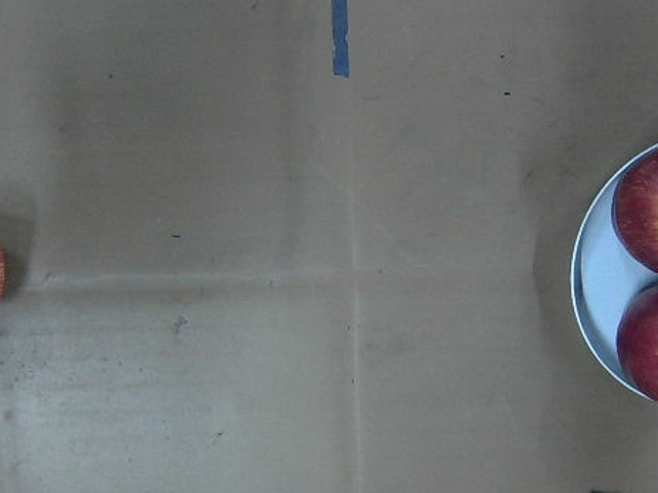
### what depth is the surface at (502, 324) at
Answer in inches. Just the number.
17.6

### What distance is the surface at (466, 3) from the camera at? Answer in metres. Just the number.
0.430

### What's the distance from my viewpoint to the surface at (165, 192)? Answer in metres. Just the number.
0.444

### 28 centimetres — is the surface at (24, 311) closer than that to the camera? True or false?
false

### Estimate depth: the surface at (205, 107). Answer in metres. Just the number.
0.439

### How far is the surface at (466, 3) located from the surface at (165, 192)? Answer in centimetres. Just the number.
23.2

